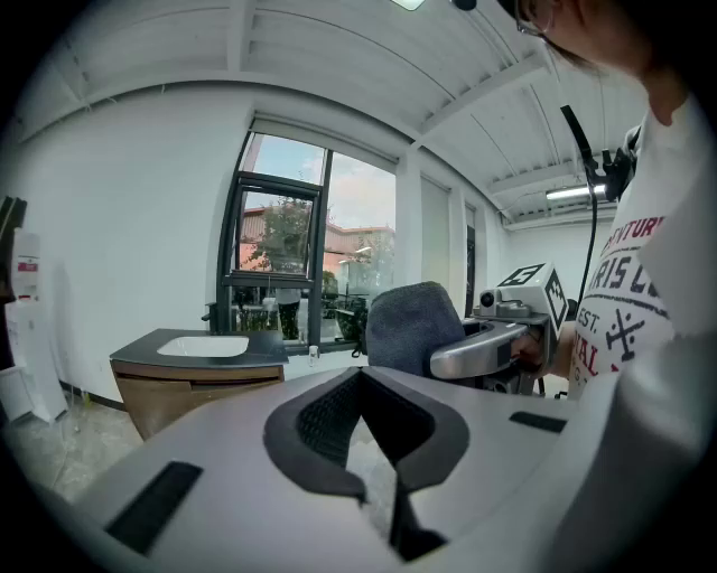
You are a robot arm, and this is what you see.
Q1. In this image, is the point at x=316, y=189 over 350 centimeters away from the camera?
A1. no

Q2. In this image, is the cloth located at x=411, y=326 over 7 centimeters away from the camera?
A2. yes

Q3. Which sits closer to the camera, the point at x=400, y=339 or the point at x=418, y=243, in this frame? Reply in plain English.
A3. Of the two, the point at x=400, y=339 and the point at x=418, y=243, the one nearest the camera is the point at x=400, y=339.

